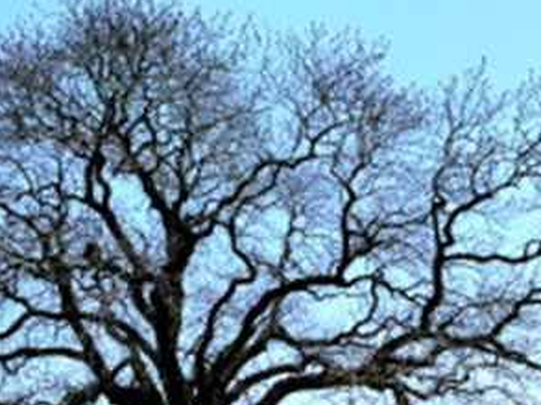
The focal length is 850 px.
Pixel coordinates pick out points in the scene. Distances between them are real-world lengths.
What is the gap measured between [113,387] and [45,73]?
5341 mm

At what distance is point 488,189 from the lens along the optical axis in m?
14.5

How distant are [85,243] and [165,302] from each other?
1.66 meters

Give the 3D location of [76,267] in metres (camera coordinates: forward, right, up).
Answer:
(12.85, -2.99, -0.99)

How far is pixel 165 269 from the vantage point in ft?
47.1

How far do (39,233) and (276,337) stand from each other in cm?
438

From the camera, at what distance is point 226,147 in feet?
49.2

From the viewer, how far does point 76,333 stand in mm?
13922

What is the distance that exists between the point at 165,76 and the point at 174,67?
0.22 m

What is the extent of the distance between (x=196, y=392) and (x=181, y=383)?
472 mm

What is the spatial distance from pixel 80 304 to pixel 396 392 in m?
5.35

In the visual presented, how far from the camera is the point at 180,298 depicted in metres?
14.5

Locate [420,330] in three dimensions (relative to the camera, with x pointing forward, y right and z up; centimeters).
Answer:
(1402, 247, -211)

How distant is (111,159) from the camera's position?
14.5m

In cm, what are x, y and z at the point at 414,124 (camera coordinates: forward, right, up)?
(1478, 244, 130)

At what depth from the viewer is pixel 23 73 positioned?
46.0ft

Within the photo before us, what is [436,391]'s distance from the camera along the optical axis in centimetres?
1362

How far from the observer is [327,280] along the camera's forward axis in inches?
579
